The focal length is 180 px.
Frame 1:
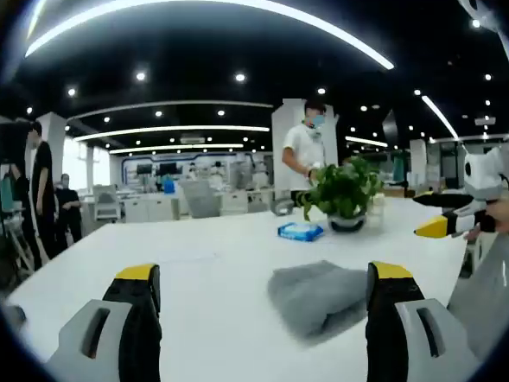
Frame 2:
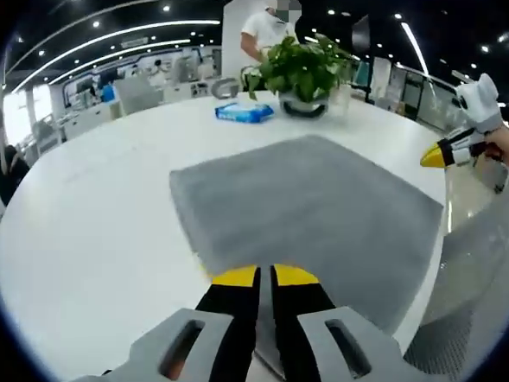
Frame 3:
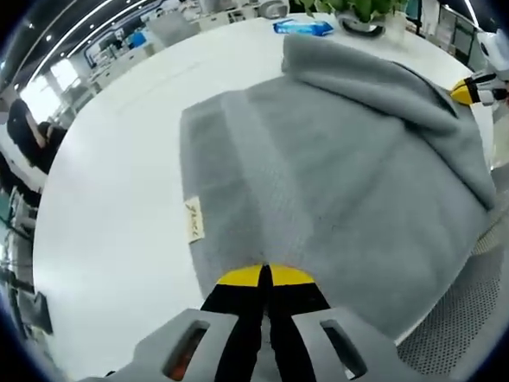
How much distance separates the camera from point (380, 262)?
I'd estimate 0.10m.
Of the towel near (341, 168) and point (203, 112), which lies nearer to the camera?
The closer one is the towel near (341, 168).
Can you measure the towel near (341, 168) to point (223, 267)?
Roughly 0.12m in a straight line.
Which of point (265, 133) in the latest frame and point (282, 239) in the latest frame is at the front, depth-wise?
Point (282, 239) in the latest frame is the nearer one.
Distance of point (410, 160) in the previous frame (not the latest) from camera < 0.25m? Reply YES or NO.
NO
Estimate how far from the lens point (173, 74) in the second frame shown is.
I'd say 2.50m.
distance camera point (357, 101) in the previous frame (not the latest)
Approximately 1.23m.
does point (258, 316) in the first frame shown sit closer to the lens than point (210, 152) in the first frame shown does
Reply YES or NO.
YES
